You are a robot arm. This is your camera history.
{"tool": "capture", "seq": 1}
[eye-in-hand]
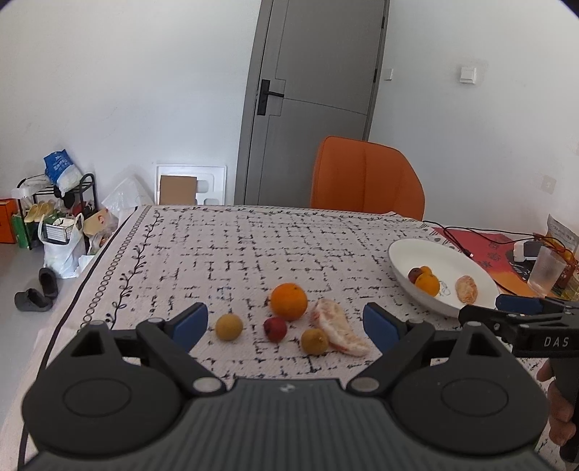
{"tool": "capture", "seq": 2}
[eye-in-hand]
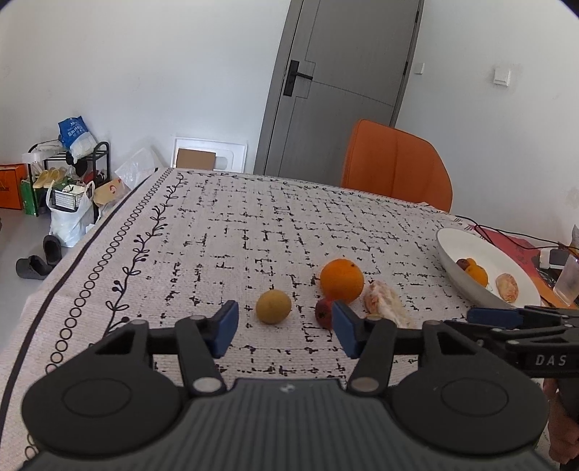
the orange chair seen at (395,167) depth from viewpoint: 0.84 m
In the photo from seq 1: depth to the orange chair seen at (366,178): 0.91 m
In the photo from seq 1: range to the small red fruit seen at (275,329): 0.25 m
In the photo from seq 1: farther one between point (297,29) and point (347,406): point (297,29)
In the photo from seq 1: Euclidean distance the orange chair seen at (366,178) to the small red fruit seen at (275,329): 0.78 m
